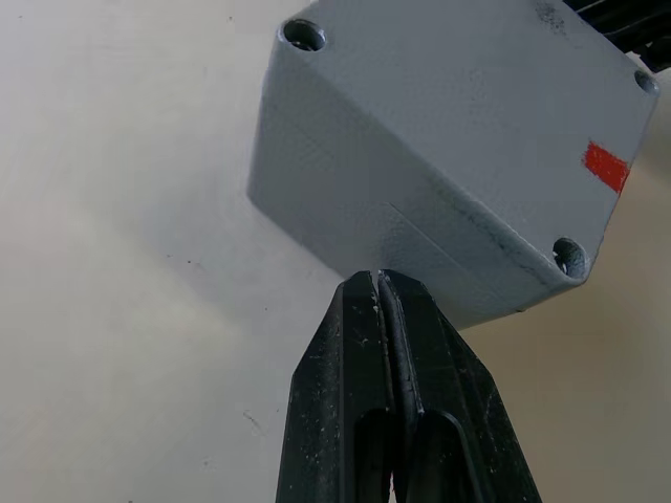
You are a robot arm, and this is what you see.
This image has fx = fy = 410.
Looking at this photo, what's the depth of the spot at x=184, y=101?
About 12.5 centimeters.
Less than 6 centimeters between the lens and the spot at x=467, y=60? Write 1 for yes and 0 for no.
0
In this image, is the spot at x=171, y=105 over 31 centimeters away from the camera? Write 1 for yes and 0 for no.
0
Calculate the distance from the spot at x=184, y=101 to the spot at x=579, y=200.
About 11.0 centimeters.
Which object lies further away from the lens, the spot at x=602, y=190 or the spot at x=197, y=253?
The spot at x=197, y=253.
